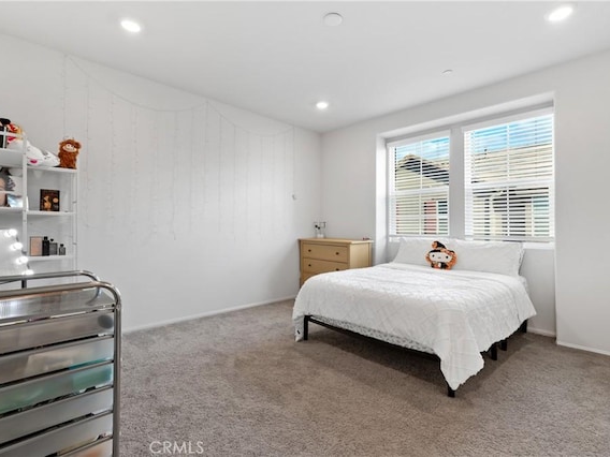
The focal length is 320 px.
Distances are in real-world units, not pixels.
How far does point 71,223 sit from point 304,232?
118 inches

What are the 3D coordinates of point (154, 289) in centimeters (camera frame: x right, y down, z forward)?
(-158, 64, 337)

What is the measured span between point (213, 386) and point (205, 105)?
302cm

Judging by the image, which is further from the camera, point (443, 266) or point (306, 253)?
point (306, 253)

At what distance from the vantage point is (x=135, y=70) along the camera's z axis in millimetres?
3123

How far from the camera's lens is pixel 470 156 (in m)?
3.83

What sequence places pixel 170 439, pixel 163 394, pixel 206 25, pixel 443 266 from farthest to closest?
pixel 443 266, pixel 206 25, pixel 163 394, pixel 170 439

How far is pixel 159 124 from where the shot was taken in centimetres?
340

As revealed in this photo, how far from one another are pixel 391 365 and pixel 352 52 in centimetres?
259

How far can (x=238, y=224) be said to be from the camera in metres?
4.12

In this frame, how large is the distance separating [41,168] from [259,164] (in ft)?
7.85

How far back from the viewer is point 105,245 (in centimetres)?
306

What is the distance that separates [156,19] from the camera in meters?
2.35

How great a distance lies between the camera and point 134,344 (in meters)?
2.85

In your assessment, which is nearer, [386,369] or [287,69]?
[386,369]

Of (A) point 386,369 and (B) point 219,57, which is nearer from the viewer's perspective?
(A) point 386,369

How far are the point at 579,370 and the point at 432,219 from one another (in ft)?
7.15

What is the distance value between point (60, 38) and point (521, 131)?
173 inches

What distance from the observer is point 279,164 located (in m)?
4.61

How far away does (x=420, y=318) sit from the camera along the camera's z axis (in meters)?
2.14

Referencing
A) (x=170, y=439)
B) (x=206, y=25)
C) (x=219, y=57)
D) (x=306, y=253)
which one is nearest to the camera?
(x=170, y=439)

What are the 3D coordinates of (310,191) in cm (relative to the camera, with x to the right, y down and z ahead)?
(9, -58, 509)

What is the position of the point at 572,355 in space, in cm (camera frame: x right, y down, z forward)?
(222, 105, 269)
